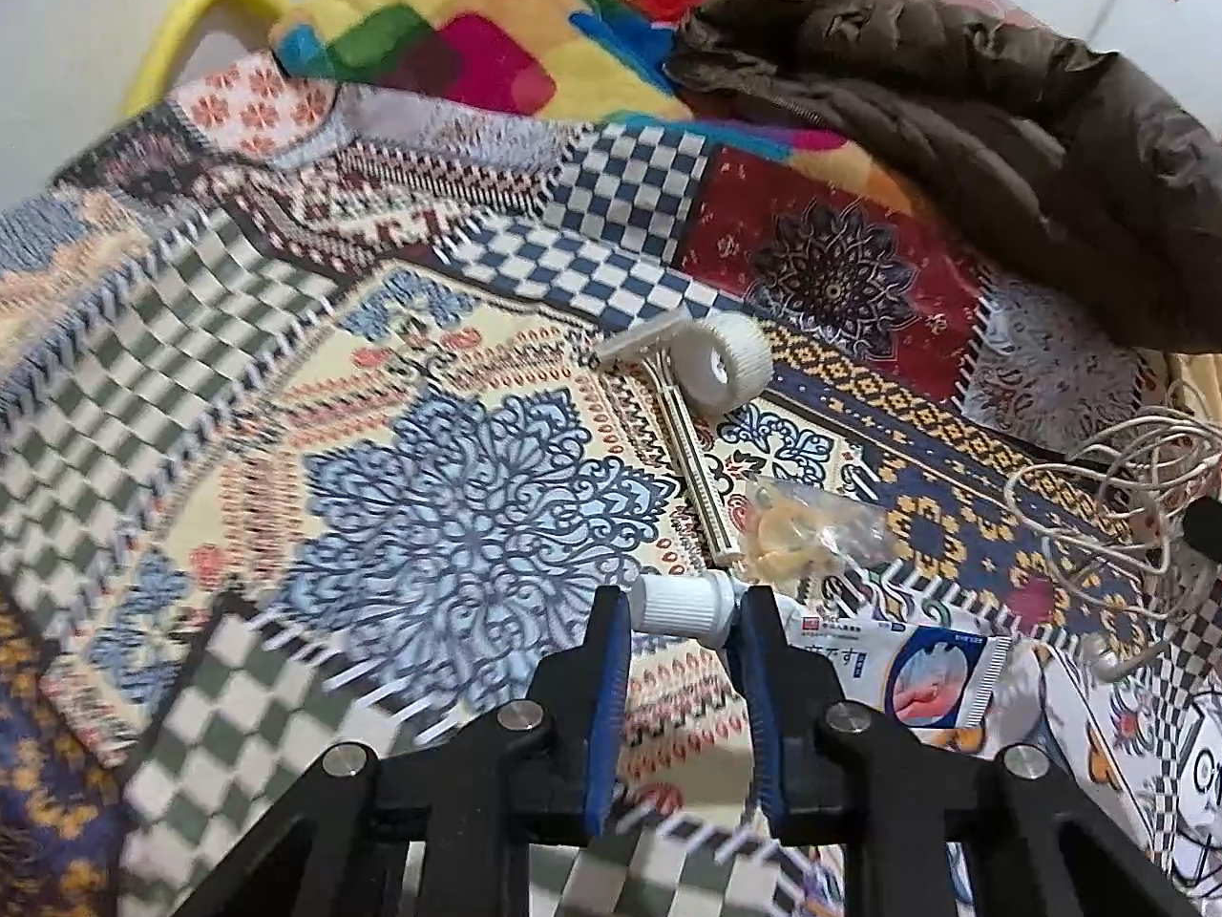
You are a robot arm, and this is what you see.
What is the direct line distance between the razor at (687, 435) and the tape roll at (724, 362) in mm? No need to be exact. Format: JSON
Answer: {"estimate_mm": 31}
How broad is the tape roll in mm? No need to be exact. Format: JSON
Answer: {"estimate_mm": 38}
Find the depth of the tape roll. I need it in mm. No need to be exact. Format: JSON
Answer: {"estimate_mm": 218}
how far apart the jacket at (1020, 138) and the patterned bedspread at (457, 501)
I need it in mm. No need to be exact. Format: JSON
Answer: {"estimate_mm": 388}
